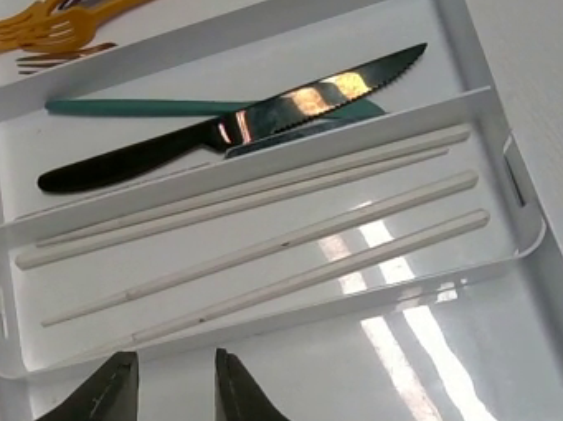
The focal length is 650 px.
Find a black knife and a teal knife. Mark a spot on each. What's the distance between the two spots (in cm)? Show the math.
Black knife: at (169, 149), depth ~ 35.0 cm
Teal knife: at (136, 104), depth ~ 35.8 cm
Difference across the image ~ 3.3 cm
Depth difference = 35.8 - 35.0 = 0.8 cm
Total distance = sqrt(difference across the image**2 + depth difference**2) = sqrt(3.3**2 + 0.8**2) = 3.4 cm
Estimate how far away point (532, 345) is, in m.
0.297
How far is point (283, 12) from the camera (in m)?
0.339
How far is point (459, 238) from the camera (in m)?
0.313
